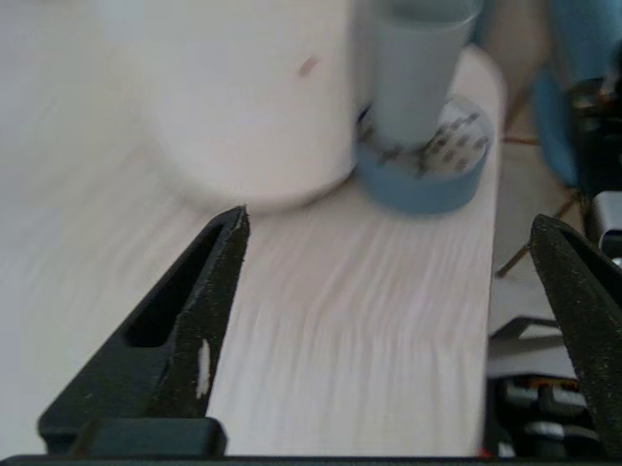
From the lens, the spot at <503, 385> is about 77.3 centimetres away.
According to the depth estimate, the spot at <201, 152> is 34.0 centimetres from the camera.
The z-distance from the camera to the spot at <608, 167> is 45.8 centimetres.
